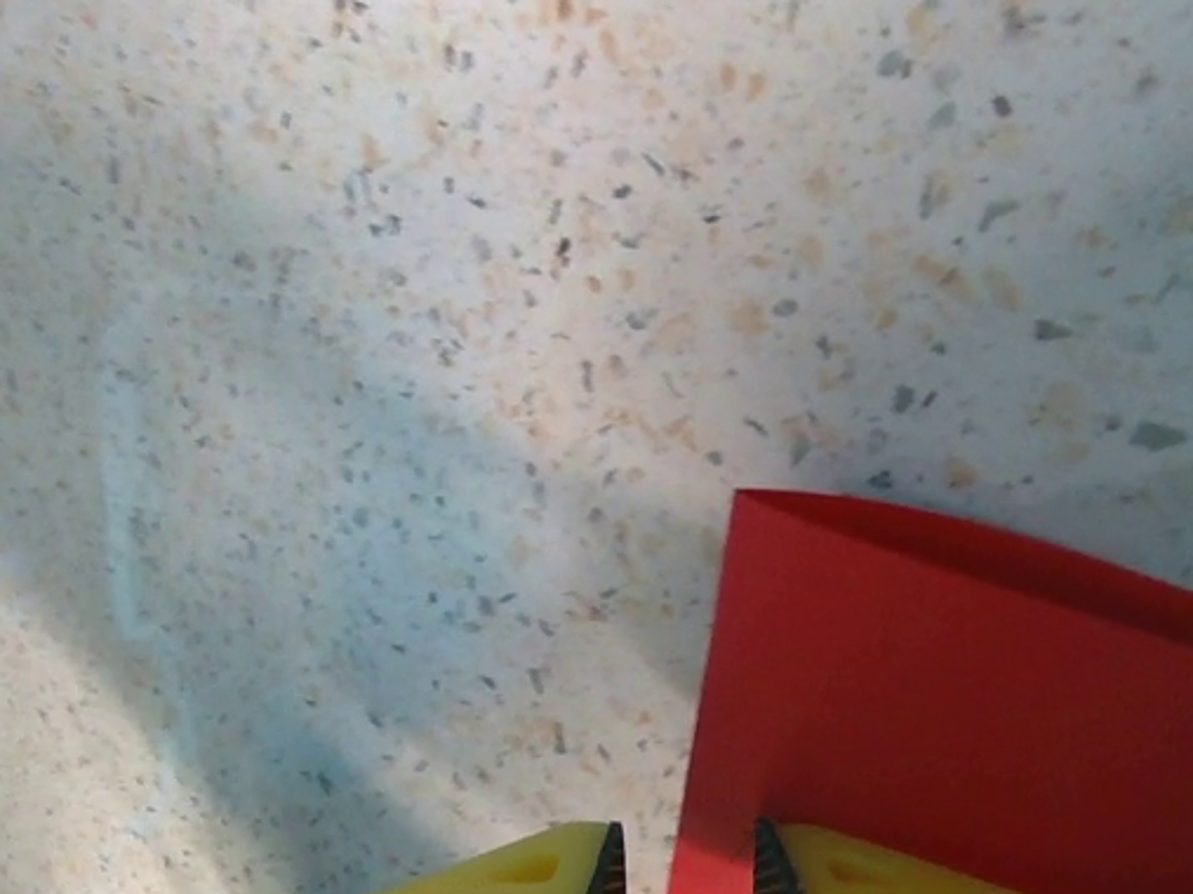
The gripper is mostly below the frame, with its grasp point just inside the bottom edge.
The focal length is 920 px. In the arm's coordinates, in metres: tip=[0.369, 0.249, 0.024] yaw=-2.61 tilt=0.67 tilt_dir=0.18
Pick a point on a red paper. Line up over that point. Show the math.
Red paper: pixel (1020, 714)
Going straight down, the gripper lands at: (716, 844)
Gap right in the image: about 0.030 m
Gap up in the image: about 0.024 m
Image right, in the arm's axes = (cos(yaw), sin(yaw)) = (cos(-2.61), sin(-2.61)) = (-0.862, -0.507)
Image up, in the arm's axes = (-sin(yaw), cos(yaw)) = (0.507, -0.862)
Move = gap right * image right + gap up * image up = 0.030 * (-0.862, -0.507) + 0.024 * (0.507, -0.862) = (-0.014, -0.036) m
Goal = tip + move = (0.369, 0.249) + (-0.014, -0.036) = (0.355, 0.213) m
Length of the move = sqrt((-0.014)^2 + (-0.036)^2) = 0.039 m
Lined up before the move (within 0.02 m)? 0.039 >= 0.02, so no
